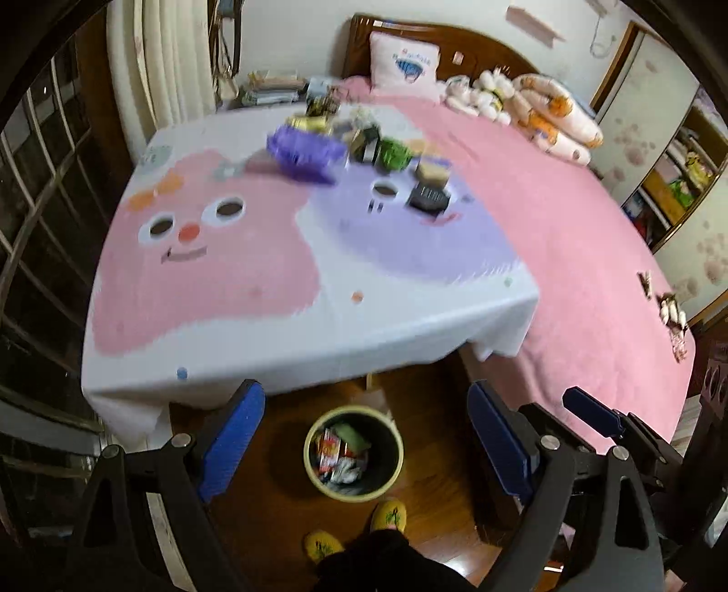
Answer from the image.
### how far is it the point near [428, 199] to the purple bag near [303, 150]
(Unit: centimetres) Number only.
21.8

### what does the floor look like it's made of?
brown wood

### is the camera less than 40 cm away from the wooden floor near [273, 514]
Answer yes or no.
no

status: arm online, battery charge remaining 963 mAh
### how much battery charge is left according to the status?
963 mAh

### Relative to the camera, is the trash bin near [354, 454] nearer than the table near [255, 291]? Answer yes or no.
no

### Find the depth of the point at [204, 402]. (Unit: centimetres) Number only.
30.2

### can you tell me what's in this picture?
it's a bedroom seen from above, with a cartoon-print cloth on a table covered in small items, a pink bed beside it, a trash bin on the floor and black and blue gripper parts at the edges.

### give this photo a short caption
a gripper's view of a cluttered table beside a pink bed.

